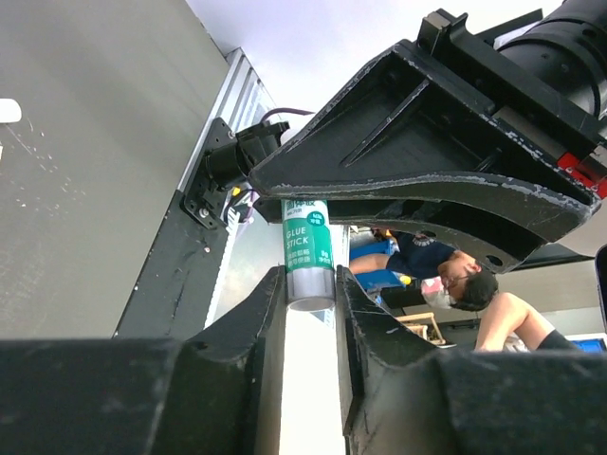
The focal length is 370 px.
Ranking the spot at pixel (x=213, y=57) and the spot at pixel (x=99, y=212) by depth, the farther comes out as the spot at pixel (x=213, y=57).
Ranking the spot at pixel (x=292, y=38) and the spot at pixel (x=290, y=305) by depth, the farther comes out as the spot at pixel (x=292, y=38).
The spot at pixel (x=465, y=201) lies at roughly 5.6 inches from the camera.
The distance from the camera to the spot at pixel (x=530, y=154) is 5.1 inches.
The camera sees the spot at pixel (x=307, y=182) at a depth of 5.7 inches.
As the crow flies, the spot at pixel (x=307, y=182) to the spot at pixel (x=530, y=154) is 3.2 inches.
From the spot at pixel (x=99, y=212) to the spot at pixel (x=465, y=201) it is 14.8 inches.
